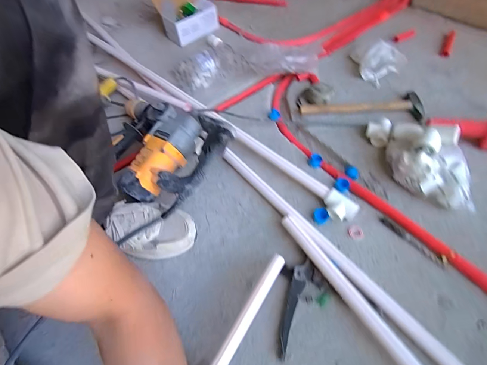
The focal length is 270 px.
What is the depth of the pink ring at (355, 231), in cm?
54.0
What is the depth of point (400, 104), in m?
0.71
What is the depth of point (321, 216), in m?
0.55
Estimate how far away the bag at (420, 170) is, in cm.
57.3
